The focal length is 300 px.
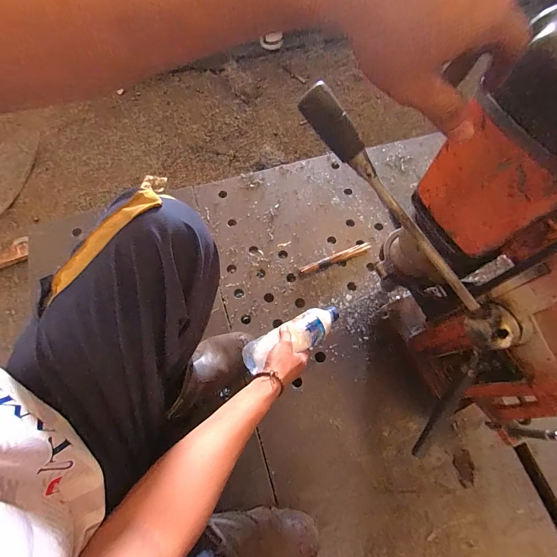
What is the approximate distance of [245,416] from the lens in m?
0.434

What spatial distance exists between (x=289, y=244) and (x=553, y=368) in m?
0.573

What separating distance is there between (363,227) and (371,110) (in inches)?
59.69

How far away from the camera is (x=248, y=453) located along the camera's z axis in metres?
0.603

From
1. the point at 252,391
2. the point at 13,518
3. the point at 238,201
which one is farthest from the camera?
the point at 238,201

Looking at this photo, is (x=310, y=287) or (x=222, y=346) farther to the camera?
(x=310, y=287)

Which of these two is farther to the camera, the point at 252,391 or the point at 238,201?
the point at 238,201

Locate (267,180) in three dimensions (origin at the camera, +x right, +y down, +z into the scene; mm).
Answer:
(-33, -283, 876)

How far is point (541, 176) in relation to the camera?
26.7cm

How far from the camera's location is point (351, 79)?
2.009 metres

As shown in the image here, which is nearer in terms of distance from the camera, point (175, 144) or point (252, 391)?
point (252, 391)

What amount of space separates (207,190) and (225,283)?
0.946 ft

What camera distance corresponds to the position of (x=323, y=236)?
81.2 cm

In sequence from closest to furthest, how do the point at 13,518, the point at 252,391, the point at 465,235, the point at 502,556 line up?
the point at 13,518
the point at 465,235
the point at 252,391
the point at 502,556

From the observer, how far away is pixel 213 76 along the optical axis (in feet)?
6.433

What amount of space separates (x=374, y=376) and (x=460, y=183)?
0.465 metres

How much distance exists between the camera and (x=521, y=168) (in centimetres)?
27.5

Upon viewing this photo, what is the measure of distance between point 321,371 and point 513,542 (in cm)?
45.7

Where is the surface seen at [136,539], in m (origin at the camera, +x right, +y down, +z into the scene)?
(-0.135, 0.249, 0.288)

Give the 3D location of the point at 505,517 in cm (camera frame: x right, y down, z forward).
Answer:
(43.2, 45.4, 57.6)

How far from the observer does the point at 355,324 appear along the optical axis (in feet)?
2.385

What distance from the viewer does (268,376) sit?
0.482m

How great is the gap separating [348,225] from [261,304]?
324 millimetres
